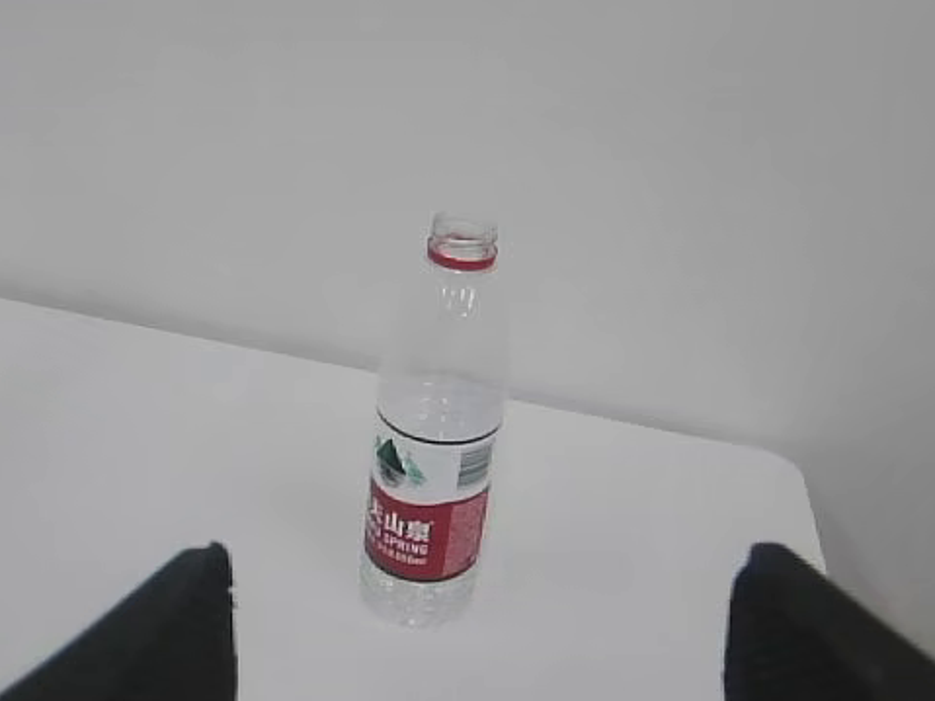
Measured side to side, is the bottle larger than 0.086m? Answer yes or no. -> No
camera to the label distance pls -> 0.458m
